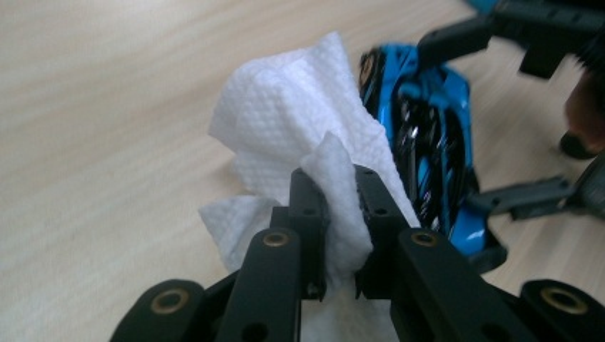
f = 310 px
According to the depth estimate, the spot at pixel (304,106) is 10 centimetres from the camera.
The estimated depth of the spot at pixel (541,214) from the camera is 13 centimetres.
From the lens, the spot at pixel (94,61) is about 16 centimetres away.
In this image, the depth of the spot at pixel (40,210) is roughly 13 centimetres.
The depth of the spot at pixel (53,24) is 16 centimetres.
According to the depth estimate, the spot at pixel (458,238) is 15 centimetres from the camera.
